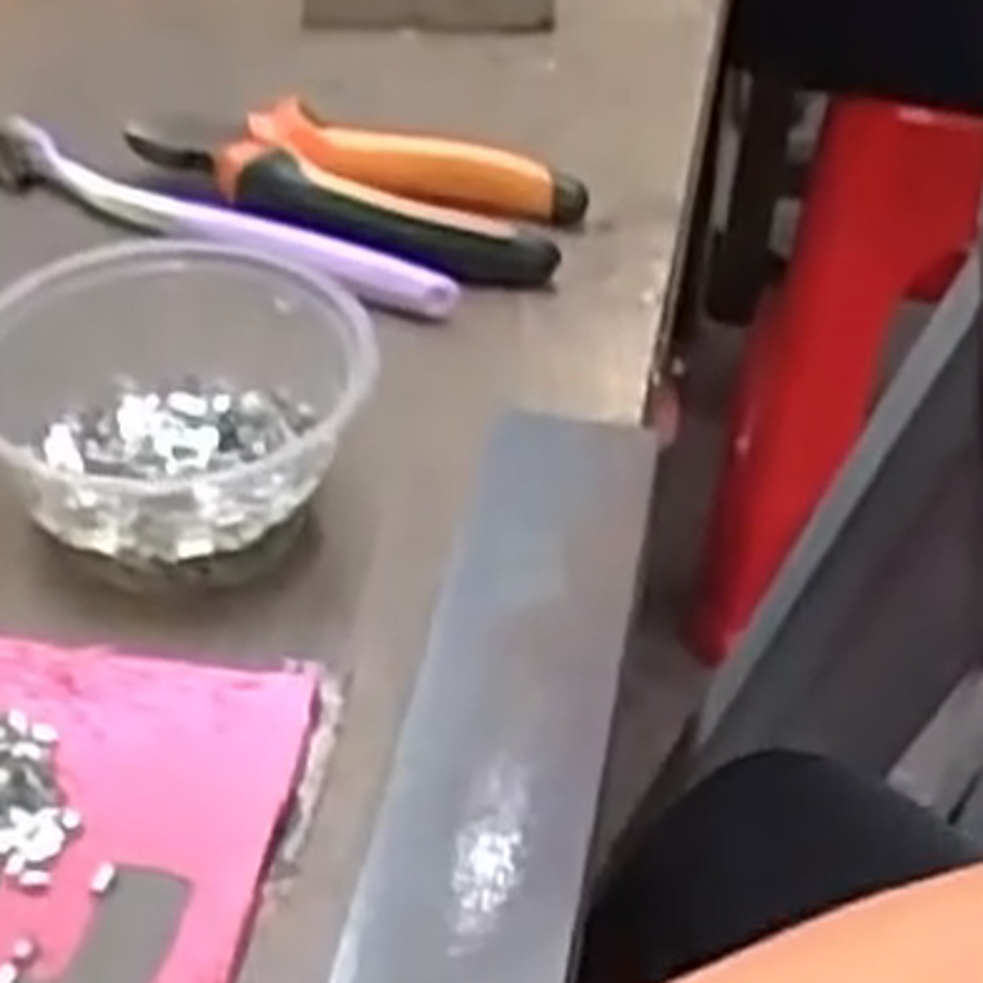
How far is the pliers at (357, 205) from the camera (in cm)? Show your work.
Opposite edges: (126, 124), (559, 248)
True span across the view ~ 14.6 cm
Span in the image = sqrt((559 - 126)**2 + (248 - 124)**2) = 450 px
Focal length ~ 1960 px
Distance from the camera = focal length * true span / span in the image = 1960 * 14.6 / 450 = 63.6 cm
